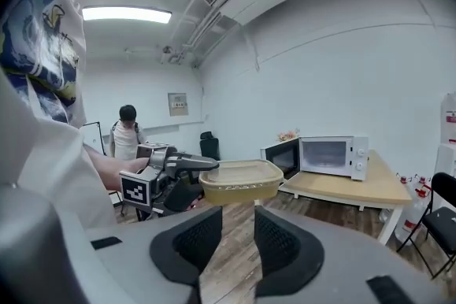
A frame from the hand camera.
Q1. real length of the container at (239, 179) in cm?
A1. 15.4 centimetres

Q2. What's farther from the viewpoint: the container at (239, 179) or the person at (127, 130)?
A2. The person

